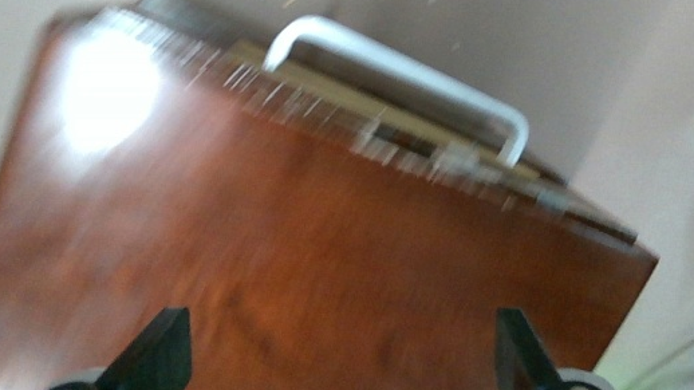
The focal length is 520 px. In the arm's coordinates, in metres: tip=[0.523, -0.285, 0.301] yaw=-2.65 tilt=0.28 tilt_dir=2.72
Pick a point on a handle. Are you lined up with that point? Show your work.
Handle: pixel (316, 31)
Where the gripper would land: (320, 192)
Error right in the image ≈ 0.006 m
Error up in the image ≈ 0.072 m
Image right, in the arm's axes = (cos(yaw), sin(yaw)) = (cos(-2.65), sin(-2.65)) = (-0.882, -0.472)
Image up, in the arm's axes = (-sin(yaw), cos(yaw)) = (0.472, -0.882)
Move = error right × image right + error up × image up = 0.006 × (-0.882, -0.472) + 0.072 × (0.472, -0.882) = (0.029, -0.066) m
New position = tip + move = (0.523, -0.285) + (0.029, -0.066) = (0.552, -0.351) m
Length of the move = √(0.029² + (-0.066)²) = 0.072 m
Lined up (within 0.02 m)? 0.072 ≥ 0.02, so no
